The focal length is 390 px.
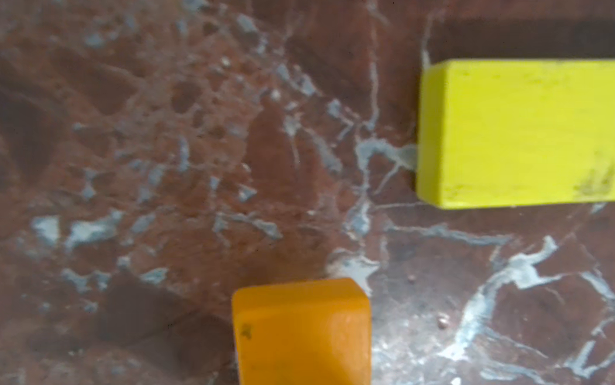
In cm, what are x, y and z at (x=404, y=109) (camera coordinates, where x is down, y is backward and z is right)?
(-1.8, -9.6, 2.3)

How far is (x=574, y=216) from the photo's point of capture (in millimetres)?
106

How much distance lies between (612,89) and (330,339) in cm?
7.8

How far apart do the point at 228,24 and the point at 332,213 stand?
4.6 cm

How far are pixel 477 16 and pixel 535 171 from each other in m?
0.04

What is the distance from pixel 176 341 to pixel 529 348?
0.327 ft

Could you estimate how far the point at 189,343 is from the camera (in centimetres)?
9.9

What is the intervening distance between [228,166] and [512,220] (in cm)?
7.5

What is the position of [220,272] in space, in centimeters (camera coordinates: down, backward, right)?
(1.9, -9.7, -2.2)

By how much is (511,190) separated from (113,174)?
0.293 feet

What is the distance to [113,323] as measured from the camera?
9.6 cm

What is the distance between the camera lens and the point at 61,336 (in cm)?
9.5

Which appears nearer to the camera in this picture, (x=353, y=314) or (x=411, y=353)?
(x=353, y=314)

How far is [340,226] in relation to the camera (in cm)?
9.8

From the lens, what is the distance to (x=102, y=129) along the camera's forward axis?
0.09 m

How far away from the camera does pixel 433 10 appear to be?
0.306 feet

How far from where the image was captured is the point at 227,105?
9.1cm

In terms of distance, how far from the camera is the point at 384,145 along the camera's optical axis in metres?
0.10

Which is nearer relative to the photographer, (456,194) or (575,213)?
(456,194)

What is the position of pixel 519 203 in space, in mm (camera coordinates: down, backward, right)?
(3, -88, 48)

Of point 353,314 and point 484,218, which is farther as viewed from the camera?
point 484,218
